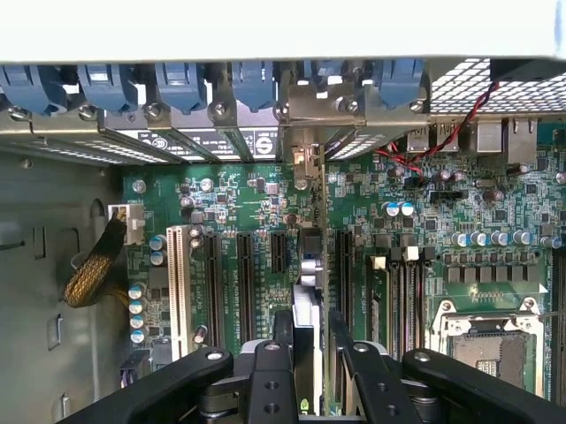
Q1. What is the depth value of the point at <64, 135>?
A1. 10.8 centimetres from the camera.

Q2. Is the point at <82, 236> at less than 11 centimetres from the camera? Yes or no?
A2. no

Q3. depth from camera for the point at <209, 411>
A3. It's roughly 9.3 centimetres from the lens.

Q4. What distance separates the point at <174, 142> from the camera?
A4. About 14.0 centimetres.

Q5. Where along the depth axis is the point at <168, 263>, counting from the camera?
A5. That's 20.6 centimetres.

